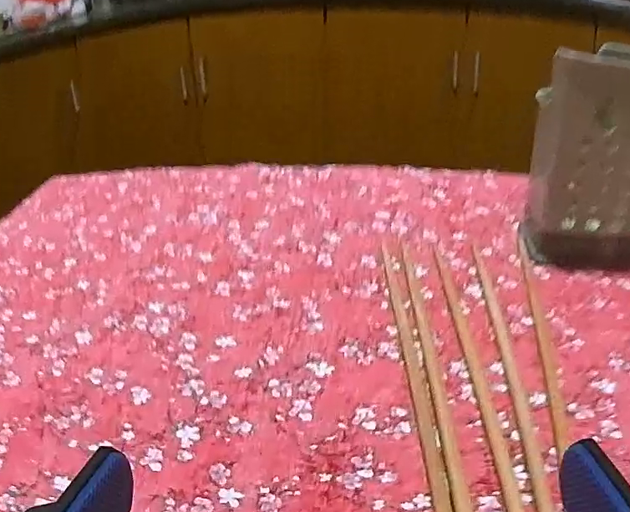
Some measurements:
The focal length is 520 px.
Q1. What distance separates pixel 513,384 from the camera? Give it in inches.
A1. Close to 9.1 inches.

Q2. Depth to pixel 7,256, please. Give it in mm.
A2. 381 millimetres.

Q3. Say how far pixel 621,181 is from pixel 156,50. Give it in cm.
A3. It's about 137.6 centimetres.

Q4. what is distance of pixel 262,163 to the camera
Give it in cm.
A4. About 153.0 centimetres from the camera.

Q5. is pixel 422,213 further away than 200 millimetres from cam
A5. yes

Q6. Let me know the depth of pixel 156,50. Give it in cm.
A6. 136.7 centimetres or so.

